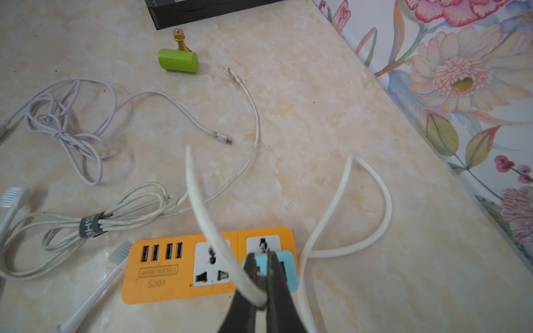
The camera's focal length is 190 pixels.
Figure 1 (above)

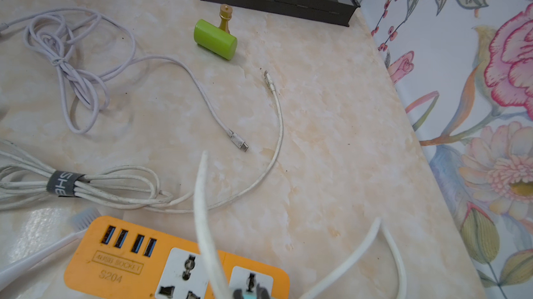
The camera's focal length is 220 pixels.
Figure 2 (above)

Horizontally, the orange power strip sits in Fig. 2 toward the left.
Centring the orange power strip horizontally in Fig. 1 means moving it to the right.
